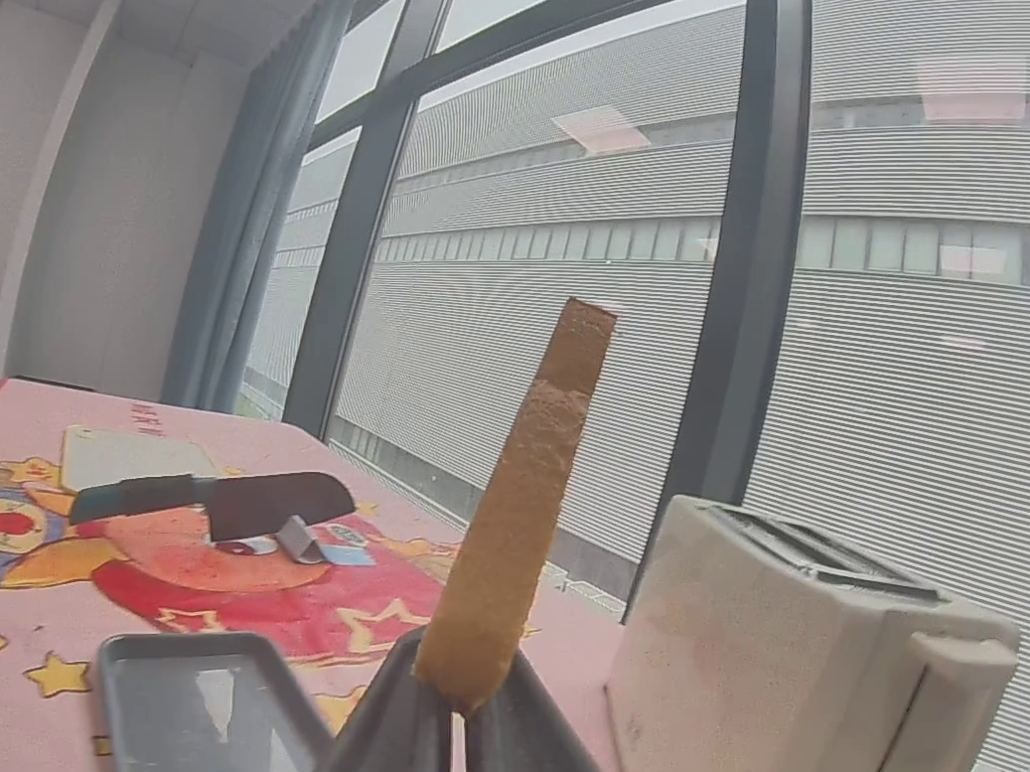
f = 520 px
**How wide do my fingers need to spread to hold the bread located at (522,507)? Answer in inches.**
Around 0.5 inches across.

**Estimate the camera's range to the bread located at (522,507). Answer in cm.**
The depth is 7.5 centimetres.

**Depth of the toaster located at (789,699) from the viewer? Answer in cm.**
The camera is 14.9 centimetres from the toaster located at (789,699).

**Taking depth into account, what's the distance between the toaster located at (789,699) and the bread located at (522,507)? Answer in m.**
It comes to 0.166 metres.

